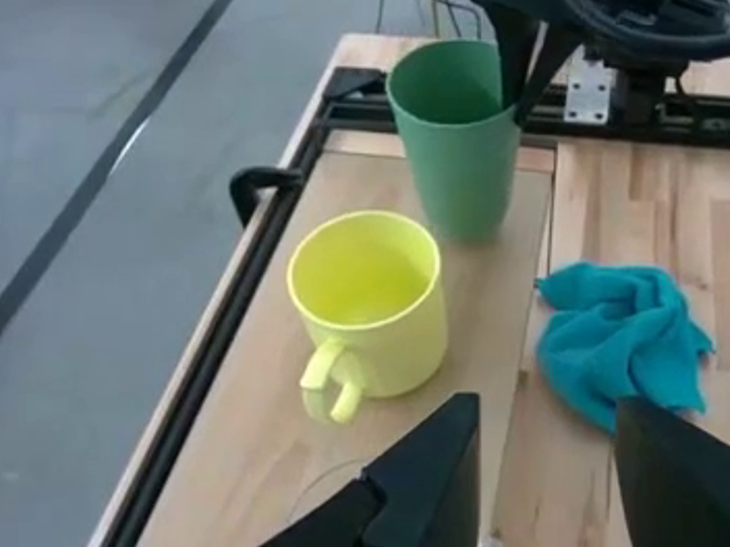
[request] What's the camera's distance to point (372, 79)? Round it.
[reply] ~34 inches
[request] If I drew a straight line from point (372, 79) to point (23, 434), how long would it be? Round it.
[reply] ~50 inches
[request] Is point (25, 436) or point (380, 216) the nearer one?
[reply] point (380, 216)
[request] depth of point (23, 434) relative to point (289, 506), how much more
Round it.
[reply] ~50 inches
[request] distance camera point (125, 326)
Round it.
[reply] ~71 inches
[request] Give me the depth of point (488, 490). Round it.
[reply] ~15 inches
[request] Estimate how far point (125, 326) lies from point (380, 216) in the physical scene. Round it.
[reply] ~60 inches
